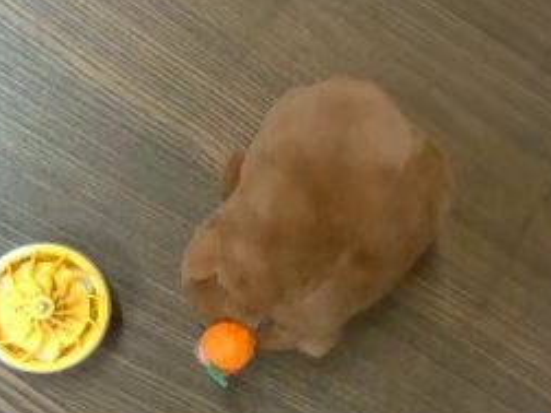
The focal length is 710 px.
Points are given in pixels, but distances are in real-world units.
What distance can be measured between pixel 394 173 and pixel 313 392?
0.122 m

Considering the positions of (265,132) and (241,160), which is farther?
(241,160)

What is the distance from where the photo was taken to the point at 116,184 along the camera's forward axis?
31.3cm

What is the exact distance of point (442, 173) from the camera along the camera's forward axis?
274 millimetres

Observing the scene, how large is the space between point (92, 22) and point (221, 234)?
12.4cm

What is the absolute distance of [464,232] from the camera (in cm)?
35.1

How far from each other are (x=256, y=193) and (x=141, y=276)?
0.079m

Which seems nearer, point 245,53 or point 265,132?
point 265,132

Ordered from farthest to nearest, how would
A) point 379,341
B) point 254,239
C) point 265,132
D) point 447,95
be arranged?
point 447,95 > point 379,341 > point 265,132 > point 254,239

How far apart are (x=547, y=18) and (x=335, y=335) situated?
218 mm

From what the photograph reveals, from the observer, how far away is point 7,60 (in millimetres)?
309

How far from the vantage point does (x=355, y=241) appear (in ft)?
0.808

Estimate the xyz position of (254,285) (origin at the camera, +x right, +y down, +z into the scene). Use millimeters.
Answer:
(-8, 29, 258)

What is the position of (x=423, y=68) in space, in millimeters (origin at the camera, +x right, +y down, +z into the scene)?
(73, -68, 359)

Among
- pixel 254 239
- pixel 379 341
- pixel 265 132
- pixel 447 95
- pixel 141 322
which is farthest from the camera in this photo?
pixel 447 95

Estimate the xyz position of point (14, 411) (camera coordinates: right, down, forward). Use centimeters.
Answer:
(-10.9, 8.6, 28.9)

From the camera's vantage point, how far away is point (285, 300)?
25.7cm

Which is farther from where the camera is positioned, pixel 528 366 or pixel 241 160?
pixel 528 366

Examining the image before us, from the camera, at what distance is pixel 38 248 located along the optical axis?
10.97 inches

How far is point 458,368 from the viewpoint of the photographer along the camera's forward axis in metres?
0.340

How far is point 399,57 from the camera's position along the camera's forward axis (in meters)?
0.356

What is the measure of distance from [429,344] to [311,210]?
4.98 inches

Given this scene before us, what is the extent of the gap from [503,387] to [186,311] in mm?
160
